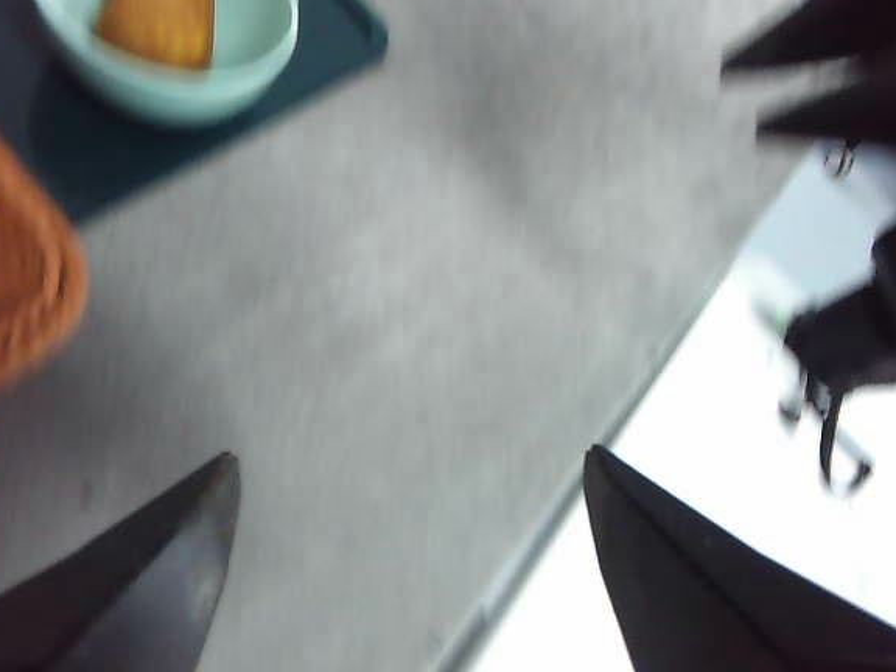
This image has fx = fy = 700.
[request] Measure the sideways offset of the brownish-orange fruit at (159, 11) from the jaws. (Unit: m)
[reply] 0.125 metres to the left or so.
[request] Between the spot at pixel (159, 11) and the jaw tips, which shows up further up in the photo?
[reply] In the photo, the spot at pixel (159, 11) appears further up.
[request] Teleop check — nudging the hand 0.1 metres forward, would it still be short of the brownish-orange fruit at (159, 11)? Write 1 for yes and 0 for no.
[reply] 1
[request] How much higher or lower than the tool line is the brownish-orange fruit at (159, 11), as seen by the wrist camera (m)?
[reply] Just 0.081 metres up.
